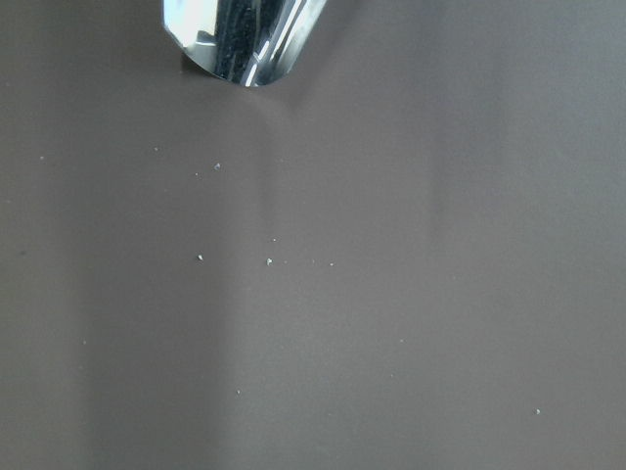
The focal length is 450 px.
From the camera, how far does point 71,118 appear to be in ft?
0.844

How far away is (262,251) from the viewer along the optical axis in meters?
0.268

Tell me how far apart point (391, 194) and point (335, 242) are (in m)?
0.043

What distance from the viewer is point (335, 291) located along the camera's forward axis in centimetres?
27.1

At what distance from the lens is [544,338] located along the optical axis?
10.73 inches

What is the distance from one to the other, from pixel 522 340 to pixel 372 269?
0.101 m

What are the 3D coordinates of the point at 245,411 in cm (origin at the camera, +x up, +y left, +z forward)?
(-11.2, 4.4, 28.5)

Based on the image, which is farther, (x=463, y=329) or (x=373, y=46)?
(x=463, y=329)

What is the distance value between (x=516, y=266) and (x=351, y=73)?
0.147m

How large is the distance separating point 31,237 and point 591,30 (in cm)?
33.8

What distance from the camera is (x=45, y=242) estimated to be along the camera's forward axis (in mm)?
269

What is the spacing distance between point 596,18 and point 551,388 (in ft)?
0.703

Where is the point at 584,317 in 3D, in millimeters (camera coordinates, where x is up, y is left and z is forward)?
(-50, -162, 270)

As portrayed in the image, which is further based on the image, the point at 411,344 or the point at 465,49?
the point at 411,344

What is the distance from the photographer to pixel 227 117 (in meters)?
0.256

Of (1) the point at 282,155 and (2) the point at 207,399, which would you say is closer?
(1) the point at 282,155

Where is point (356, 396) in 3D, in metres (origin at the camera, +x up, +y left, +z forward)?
(-0.101, -0.026, 0.281)

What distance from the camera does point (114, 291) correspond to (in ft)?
0.897

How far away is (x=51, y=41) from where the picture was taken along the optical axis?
250 mm

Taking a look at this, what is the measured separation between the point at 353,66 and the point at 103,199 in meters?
0.163

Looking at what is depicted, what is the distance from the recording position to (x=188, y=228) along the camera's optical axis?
10.48 inches
